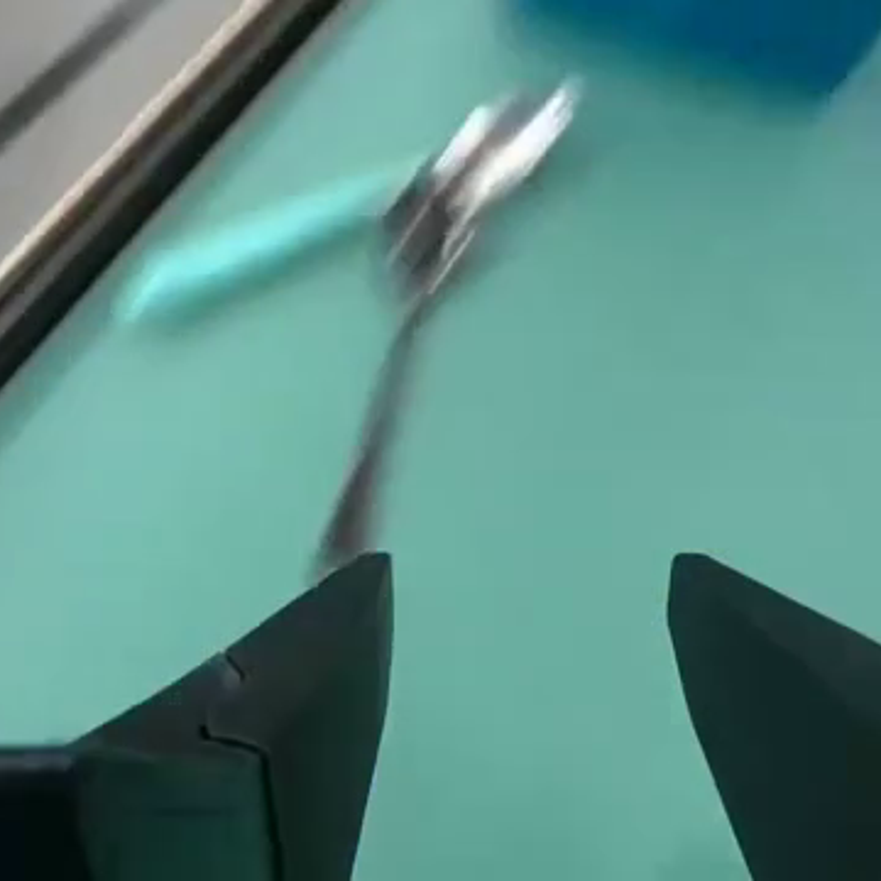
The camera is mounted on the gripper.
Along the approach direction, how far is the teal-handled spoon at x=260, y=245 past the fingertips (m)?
Around 0.232 metres to go.
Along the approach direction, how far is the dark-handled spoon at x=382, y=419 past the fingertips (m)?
Around 0.191 metres to go.
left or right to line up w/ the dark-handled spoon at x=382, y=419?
left
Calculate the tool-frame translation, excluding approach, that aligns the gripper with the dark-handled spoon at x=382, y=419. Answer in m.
The gripper should go 0.041 metres left and 0.037 metres down.
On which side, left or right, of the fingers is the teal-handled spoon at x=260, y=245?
Left, I think.
